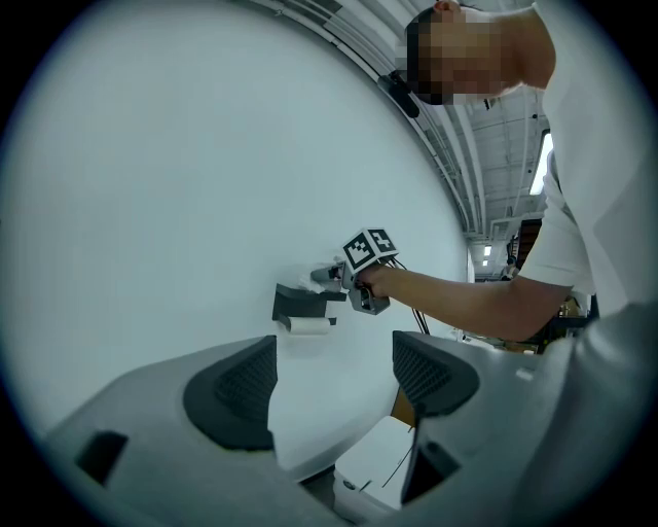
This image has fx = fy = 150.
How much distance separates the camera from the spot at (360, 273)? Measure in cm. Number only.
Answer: 29.2
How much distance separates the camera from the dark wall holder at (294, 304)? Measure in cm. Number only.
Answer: 40.4
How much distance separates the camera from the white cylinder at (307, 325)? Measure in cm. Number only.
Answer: 34.3
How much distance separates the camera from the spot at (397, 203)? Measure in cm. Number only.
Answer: 80.8
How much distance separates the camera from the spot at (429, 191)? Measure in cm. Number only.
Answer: 125.2
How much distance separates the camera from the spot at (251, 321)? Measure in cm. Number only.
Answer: 34.2
